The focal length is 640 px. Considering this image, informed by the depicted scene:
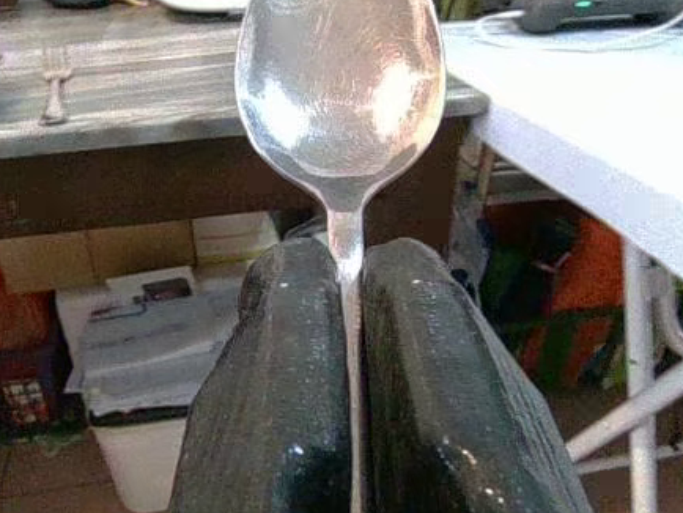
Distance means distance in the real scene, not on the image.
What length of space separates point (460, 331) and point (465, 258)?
861 millimetres

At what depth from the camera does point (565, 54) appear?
0.628 m

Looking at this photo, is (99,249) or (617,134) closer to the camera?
(617,134)

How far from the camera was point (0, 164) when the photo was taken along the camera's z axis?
1.510ft

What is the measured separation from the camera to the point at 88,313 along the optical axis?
99.9 cm

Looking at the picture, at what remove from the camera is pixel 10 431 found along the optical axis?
1.105 m

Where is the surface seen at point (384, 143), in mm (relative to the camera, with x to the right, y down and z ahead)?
(8, -20, 116)

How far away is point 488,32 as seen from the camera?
2.367ft

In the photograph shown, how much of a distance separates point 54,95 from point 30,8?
52.4 cm

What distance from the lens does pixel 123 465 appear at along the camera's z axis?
0.915m

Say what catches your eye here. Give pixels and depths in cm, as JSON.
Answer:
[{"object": "spoon", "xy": [340, 57], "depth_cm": 12.2}]

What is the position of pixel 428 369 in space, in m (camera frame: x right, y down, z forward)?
(0.009, 0.011, 0.065)

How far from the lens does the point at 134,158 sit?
1.555 ft

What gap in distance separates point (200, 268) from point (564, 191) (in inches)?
27.80

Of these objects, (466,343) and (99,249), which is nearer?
(466,343)

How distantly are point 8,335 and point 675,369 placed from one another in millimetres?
977

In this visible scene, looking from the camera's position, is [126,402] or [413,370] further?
[126,402]

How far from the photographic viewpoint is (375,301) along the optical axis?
0.082m
